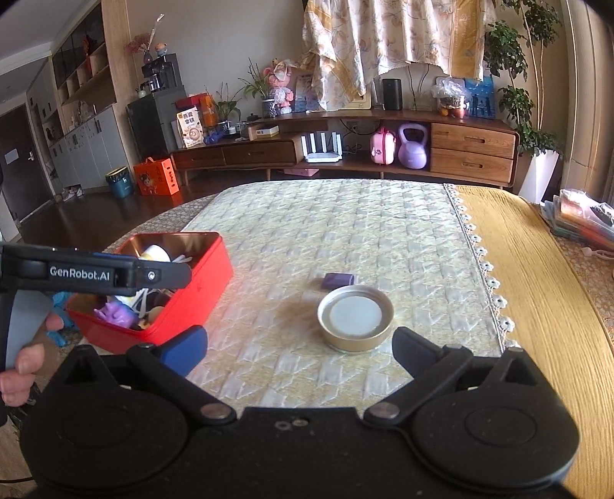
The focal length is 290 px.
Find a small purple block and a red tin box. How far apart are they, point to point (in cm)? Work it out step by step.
Small purple block: at (337, 280), depth ≈ 33.3 cm
Red tin box: at (199, 284), depth ≈ 31.3 cm
Gap in the image plane ≈ 15.9 cm
Depth gap = 33.3 − 31.3 = 2.0 cm
Total distance = √(gap in the image plane² + depth gap²) = √(15.9² + 2.0²) = 16.0 cm
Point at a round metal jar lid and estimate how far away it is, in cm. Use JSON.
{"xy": [356, 318], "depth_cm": 27.5}
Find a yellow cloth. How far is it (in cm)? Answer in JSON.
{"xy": [537, 291], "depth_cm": 27.6}
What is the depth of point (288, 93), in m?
1.76
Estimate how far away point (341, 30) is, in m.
1.31
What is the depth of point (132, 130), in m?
2.18
